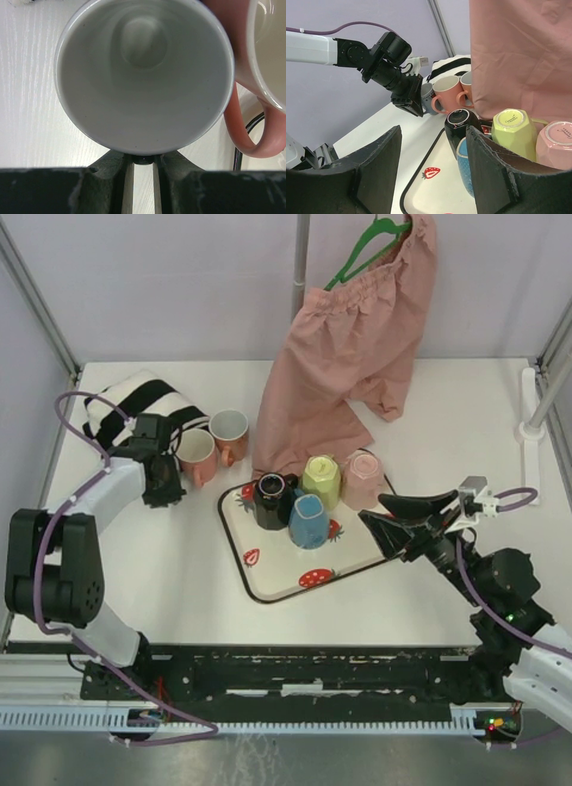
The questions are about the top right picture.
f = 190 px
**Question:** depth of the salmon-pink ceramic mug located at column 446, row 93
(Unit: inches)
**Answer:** The salmon-pink ceramic mug located at column 446, row 93 sits about 20.8 inches away.

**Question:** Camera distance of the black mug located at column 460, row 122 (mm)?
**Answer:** Close to 373 millimetres.

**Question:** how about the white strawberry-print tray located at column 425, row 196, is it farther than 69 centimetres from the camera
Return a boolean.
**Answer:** false

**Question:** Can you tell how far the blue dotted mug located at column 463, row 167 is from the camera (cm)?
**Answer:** It's 32.3 centimetres away.

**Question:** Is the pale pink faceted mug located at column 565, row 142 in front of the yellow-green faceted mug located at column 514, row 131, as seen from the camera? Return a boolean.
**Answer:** true

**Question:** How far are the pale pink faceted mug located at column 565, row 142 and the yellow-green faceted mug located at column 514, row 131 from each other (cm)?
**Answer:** Just about 7.2 centimetres.

